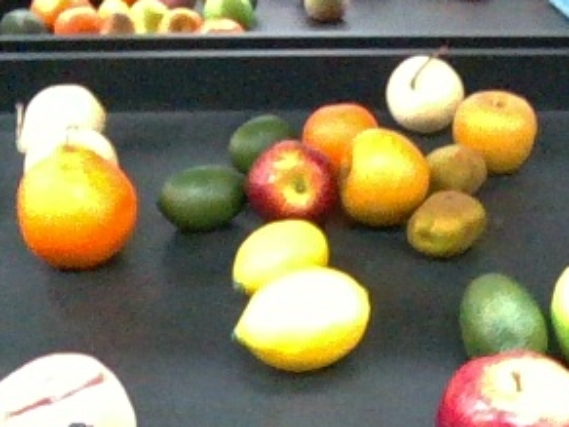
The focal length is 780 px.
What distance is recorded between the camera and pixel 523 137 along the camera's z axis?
31.27 inches

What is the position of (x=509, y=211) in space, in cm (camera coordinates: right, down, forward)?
(21.7, -0.2, 73.6)

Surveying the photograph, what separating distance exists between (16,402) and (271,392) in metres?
0.166

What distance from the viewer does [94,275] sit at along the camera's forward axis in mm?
664

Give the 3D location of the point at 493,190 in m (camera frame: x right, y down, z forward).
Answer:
(0.212, -0.023, 0.777)

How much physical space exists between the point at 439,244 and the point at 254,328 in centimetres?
21.1

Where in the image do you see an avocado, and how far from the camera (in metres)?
(503, 314), 0.507 metres

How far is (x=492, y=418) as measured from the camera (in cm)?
38.1

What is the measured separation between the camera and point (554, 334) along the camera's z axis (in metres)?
0.547

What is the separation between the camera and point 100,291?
2.103ft

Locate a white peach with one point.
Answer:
(63, 418)

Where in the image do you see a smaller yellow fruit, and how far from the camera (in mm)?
[279,254], 596 mm

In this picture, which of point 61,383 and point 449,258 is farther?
point 449,258

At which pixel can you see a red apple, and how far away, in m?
[515,424], 0.376 m

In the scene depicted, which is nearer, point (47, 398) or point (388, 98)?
point (47, 398)

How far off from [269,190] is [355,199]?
0.255 feet

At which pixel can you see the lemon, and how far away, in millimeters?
(301, 318), 511 millimeters

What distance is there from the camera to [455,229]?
25.68 inches

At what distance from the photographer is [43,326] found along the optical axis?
1.955 feet

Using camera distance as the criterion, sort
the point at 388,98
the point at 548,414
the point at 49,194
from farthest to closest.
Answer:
the point at 388,98 → the point at 49,194 → the point at 548,414

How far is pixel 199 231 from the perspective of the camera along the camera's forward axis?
0.720m

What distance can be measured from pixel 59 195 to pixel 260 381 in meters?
0.244
